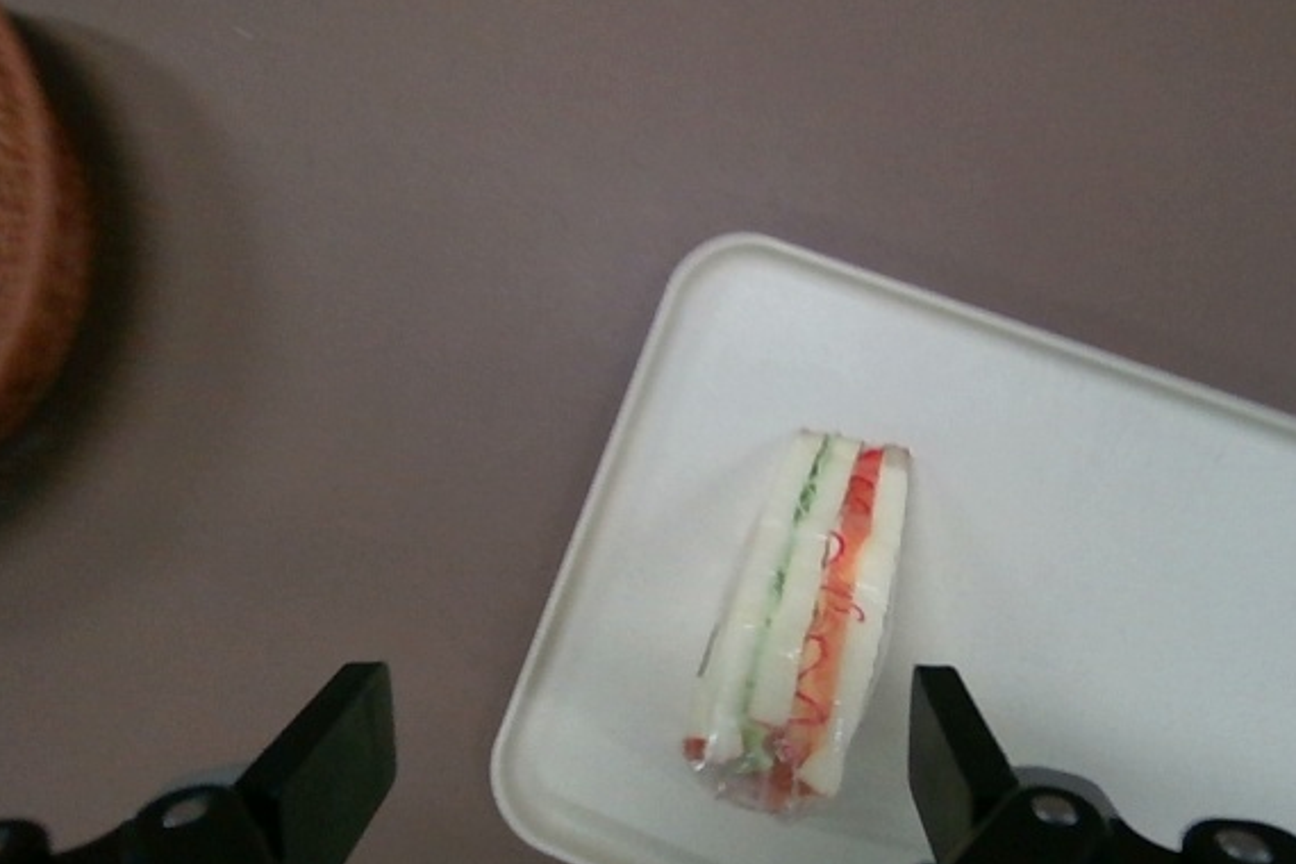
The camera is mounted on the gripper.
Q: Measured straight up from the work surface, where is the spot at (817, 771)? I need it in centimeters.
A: 9.5
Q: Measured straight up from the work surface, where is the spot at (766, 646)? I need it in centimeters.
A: 8.0
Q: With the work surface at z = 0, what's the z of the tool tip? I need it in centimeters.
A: 20.0
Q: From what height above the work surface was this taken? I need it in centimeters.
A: 36.5
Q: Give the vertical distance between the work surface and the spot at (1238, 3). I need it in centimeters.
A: 0.0
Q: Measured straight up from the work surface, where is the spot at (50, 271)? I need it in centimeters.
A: 4.8
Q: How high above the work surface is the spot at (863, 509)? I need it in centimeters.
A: 3.8
